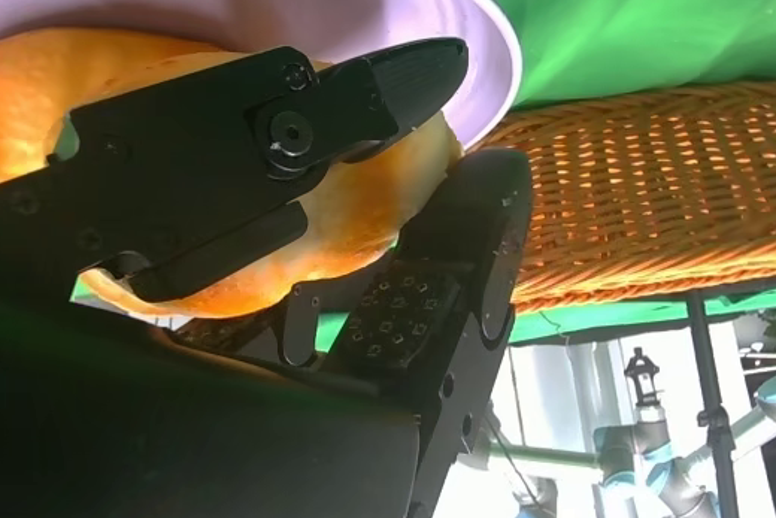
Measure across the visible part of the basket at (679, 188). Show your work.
Actual span ≈ 8.9 cm
Opposite edges: (648, 93), (677, 291)
Apparent span = √((677 - 648)² + (291 - 93)²) = 200 px
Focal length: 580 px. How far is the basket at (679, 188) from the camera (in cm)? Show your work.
Distance from the camera = focal length × actual span / apparent span = 580 × 8.9 / 200 = 25.8 cm
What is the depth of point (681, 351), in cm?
150.8
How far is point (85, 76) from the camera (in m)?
0.146
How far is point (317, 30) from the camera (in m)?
0.167
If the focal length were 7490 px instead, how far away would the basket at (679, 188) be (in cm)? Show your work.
Distance from the camera = focal length × actual span / apparent span = 7490 × 8.9 / 200 = 333.3 cm
